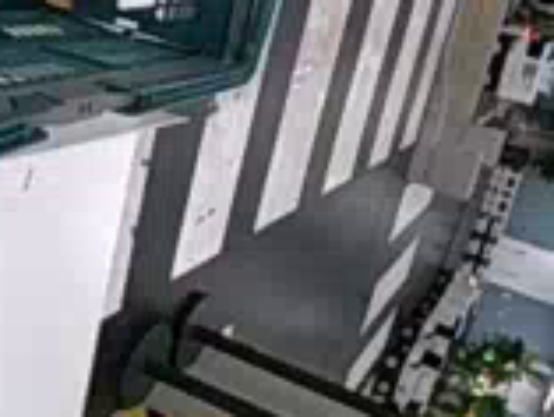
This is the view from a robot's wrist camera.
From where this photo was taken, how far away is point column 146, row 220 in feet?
It's roughly 8.0ft from the lens.
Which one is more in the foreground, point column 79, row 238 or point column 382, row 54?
Point column 79, row 238 is closer to the camera.
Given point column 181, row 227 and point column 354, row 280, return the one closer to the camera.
Point column 181, row 227 is the nearer one.
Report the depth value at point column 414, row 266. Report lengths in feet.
Around 31.3ft.
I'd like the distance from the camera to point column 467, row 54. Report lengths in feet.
The depth is 22.8ft.
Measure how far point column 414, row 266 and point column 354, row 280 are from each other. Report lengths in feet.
Around 11.7ft, point to point.
